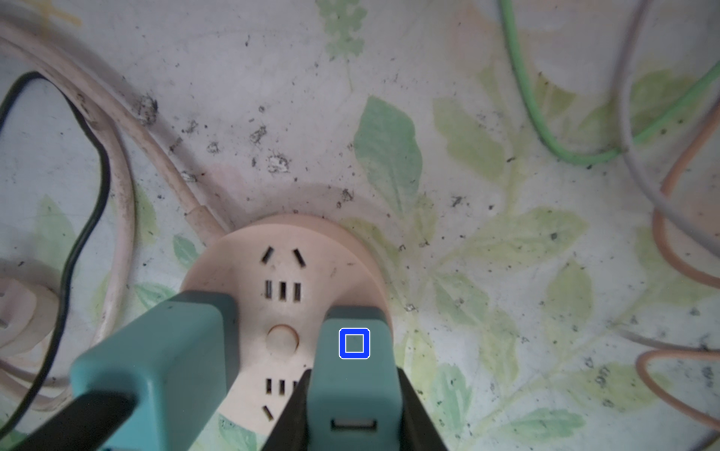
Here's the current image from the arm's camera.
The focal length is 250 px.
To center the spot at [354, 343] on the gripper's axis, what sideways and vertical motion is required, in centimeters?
Go 0.2 cm to the right and 2.0 cm up.

